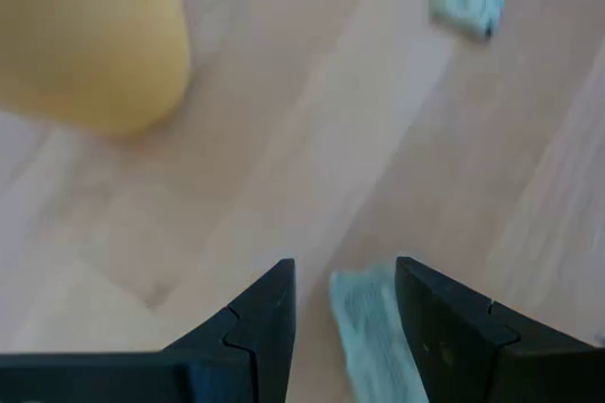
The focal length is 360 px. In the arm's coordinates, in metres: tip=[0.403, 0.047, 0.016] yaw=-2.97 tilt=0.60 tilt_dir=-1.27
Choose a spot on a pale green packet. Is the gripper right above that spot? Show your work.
Pale green packet: pixel (365, 326)
Going straight down, the gripper lands at: (343, 274)
Offset right in the picture: about 0.007 m
Offset up in the picture: about -0.017 m
Picture right, in the arm's axes = (cos(yaw), sin(yaw)) = (cos(-2.97), sin(-2.97)) = (-0.985, -0.171)
Picture up, in the arm's axes = (-sin(yaw), cos(yaw)) = (0.171, -0.985)
Move = offset right * picture right + offset up * picture up = 0.007 * (-0.985, -0.171) + (-0.017) * (0.171, -0.985) = (-0.010, 0.016) m
New position = tip + move = (0.403, 0.047) + (-0.010, 0.016) = (0.393, 0.063) m
Length of the move = sqrt((-0.010)^2 + 0.016^2) = 0.019 m
Lined up (within 0.02 m)? 0.019 < 0.02, so yes
